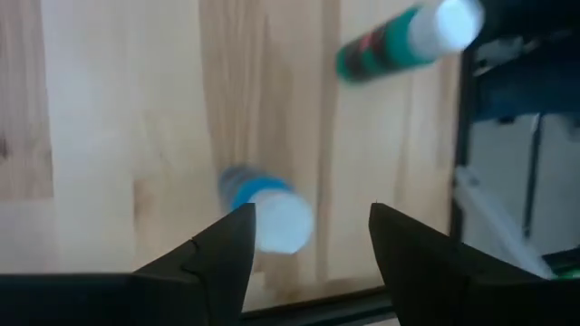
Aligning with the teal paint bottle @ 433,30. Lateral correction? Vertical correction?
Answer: Move 6.2 centimetres to the right and 7.0 centimetres up.
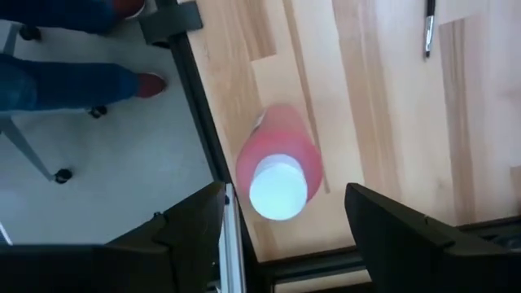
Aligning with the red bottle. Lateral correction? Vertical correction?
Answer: Move 0.2 centimetres to the left and 0.4 centimetres up.
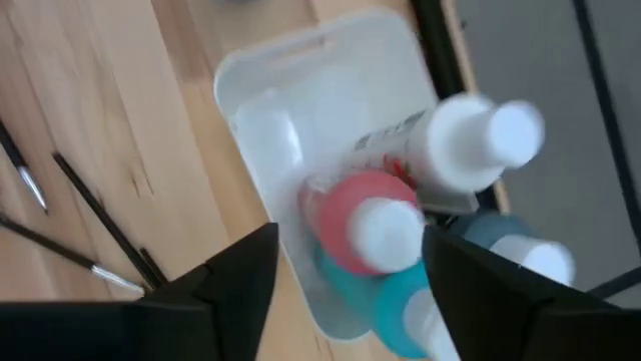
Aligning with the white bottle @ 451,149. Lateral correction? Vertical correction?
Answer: Move 5.3 centimetres to the right and 1.5 centimetres up.
